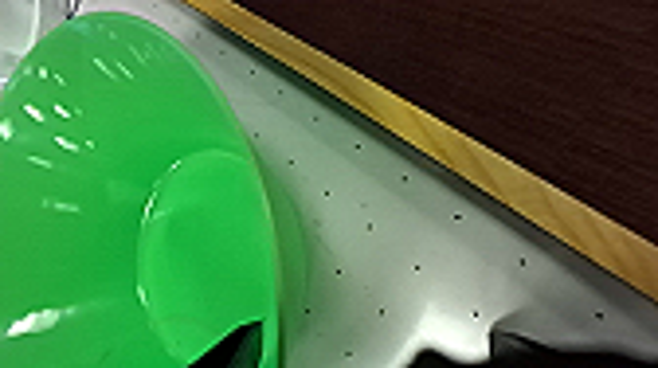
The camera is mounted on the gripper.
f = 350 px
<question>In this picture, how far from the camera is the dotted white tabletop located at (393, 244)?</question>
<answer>~14.6 cm</answer>
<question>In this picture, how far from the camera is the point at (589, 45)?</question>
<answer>~71.7 cm</answer>
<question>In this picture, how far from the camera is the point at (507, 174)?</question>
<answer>~11.1 cm</answer>
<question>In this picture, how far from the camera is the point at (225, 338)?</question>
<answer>~8.9 cm</answer>
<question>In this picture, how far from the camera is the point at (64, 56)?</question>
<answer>~17.0 cm</answer>
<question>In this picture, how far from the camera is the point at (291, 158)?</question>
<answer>~17.2 cm</answer>
